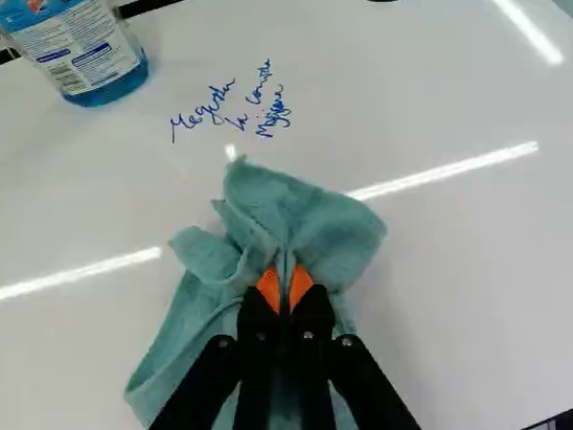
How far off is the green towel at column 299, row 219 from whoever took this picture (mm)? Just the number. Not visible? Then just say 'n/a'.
168
